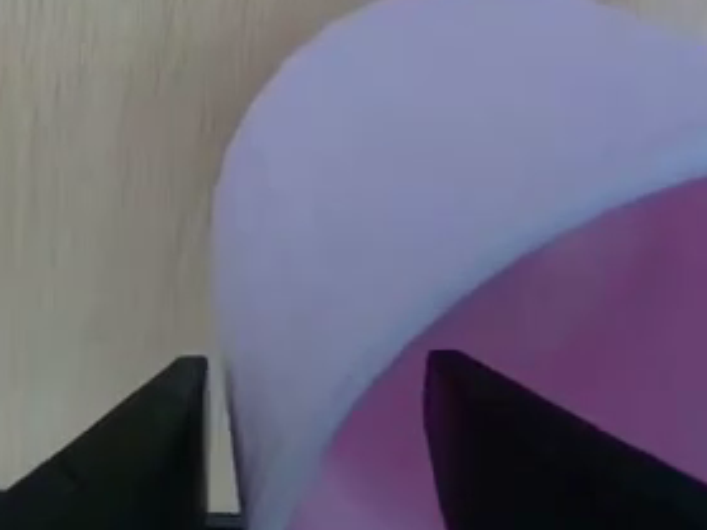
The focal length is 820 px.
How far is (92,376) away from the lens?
0.168 m

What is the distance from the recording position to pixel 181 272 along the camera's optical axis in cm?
16.1

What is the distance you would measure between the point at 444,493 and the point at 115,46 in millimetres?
91

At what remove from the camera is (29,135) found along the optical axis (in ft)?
0.460

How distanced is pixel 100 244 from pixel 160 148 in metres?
0.023

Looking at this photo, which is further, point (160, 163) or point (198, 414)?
point (160, 163)

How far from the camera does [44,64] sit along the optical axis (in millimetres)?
135

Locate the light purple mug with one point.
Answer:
(611, 313)

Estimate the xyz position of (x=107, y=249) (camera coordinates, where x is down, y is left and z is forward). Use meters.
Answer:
(-0.003, 0.048, 0.156)

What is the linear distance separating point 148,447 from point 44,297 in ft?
0.305

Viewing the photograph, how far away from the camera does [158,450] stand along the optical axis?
0.075 metres

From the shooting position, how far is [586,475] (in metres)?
0.074

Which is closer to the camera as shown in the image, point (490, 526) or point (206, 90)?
point (490, 526)

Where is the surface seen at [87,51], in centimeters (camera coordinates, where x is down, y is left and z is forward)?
(-3.7, 4.6, 13.6)

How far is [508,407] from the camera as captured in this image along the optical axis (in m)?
0.090

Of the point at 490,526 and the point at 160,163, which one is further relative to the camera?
the point at 160,163

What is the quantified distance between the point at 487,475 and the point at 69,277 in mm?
99

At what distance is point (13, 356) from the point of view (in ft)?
0.530
